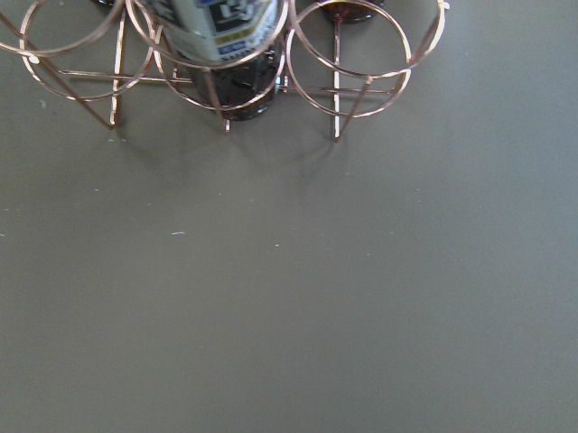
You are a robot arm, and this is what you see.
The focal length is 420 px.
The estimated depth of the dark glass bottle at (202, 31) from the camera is 189 mm.
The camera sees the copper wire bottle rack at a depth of 349 mm.
